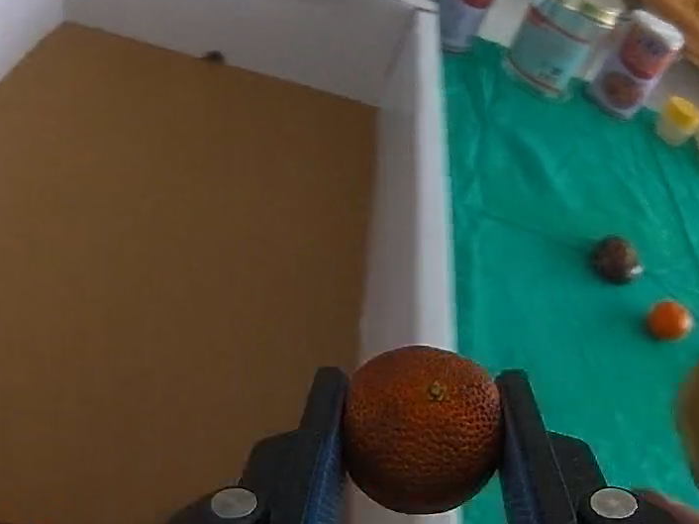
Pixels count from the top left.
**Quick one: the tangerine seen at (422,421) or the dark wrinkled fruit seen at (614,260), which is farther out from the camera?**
The dark wrinkled fruit

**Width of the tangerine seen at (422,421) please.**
2.9 centimetres

